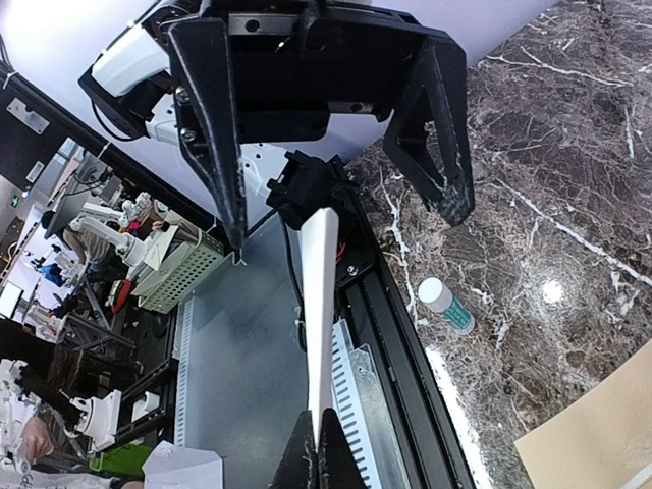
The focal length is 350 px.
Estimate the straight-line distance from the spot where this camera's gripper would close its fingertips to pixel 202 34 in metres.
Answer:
0.130

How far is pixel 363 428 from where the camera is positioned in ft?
1.113

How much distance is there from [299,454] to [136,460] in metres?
2.351

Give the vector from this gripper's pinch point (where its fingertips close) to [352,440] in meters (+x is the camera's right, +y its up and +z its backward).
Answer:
(0.039, -0.160, -0.244)

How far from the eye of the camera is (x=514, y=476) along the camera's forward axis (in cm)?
21.5

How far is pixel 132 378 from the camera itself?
254.3cm

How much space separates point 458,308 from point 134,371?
10.191ft

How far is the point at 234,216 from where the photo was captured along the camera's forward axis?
0.098 m

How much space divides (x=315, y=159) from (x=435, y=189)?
1.081 feet

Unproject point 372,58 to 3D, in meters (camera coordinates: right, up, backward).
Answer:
(0.024, 0.081, -0.135)

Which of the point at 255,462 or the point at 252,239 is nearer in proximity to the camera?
the point at 255,462

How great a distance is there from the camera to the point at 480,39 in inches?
21.02

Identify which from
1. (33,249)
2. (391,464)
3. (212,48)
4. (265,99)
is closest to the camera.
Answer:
(212,48)

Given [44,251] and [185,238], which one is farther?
[44,251]

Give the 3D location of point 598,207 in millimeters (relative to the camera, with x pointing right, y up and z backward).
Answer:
(291, 39, -278)

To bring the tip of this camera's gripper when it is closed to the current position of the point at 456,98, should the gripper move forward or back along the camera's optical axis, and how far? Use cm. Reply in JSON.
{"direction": "forward", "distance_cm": 2.8}

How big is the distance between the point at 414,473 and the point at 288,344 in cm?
26.3

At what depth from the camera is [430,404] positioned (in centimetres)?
31.1

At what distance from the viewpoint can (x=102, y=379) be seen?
2.353 m

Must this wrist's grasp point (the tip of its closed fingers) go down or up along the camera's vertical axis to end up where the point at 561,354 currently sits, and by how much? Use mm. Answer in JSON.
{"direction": "down", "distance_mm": 44}

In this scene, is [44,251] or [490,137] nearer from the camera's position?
[490,137]

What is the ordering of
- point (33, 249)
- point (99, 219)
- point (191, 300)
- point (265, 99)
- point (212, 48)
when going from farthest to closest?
point (33, 249)
point (99, 219)
point (191, 300)
point (265, 99)
point (212, 48)

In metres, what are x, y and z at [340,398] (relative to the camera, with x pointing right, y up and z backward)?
(0.028, -0.179, -0.381)

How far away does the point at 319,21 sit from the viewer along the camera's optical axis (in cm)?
11.7

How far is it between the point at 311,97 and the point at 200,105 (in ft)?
0.237

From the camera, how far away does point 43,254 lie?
2902 millimetres

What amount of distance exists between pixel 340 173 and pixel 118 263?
10.005 feet
